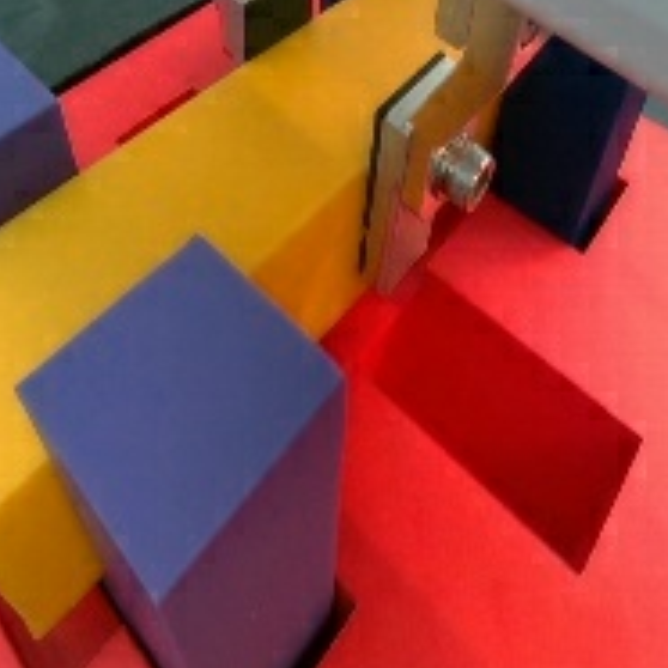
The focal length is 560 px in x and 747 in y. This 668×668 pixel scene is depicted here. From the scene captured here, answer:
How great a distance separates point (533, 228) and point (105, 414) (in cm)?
13.8

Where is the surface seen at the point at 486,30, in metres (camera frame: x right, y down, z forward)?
(0.026, -0.039, 0.096)

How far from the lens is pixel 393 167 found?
10.9cm

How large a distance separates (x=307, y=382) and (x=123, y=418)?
0.072 ft

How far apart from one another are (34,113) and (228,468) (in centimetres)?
6.8

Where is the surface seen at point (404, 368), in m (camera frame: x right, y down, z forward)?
(0.022, 0.008, 0.181)

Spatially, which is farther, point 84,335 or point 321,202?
point 321,202

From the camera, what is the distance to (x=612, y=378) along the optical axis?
0.471 ft

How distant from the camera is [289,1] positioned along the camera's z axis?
0.430ft

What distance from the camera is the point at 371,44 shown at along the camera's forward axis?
0.14 meters

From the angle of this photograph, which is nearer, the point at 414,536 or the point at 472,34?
the point at 472,34

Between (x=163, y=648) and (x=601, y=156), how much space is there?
136 mm

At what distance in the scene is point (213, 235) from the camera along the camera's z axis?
10.0 centimetres

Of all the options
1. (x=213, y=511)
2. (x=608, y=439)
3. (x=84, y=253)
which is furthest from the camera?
(x=608, y=439)

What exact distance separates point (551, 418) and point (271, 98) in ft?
0.31

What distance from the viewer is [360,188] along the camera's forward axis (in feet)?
0.38

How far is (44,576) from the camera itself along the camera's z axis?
0.09m

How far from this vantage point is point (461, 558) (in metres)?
0.12

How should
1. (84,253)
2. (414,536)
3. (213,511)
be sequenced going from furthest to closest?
(414,536), (84,253), (213,511)

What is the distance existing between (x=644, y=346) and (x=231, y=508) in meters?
0.13

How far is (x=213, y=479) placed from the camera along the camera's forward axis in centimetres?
6.2

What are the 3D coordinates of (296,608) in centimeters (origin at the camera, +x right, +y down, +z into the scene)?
(-0.6, 3.4, 9.4)

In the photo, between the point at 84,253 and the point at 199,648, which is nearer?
the point at 199,648
